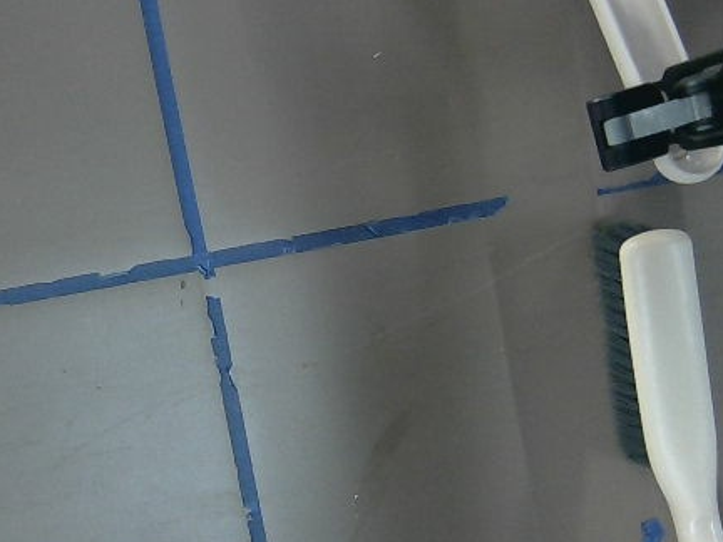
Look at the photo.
[request] Where along the depth axis is the spot at (626,228), counting from the camera?
[reply] 47.1 cm from the camera.
[request] Report the point-to-point distance between the spot at (446,506) and the spot at (553,432).
[reply] Close to 8.0 cm.
[request] Distance of the spot at (446,506) from the lens?
[reply] Maybe 48.1 cm.
[request] distance camera the spot at (338,278)
[reply] Estimated at 46.5 cm.
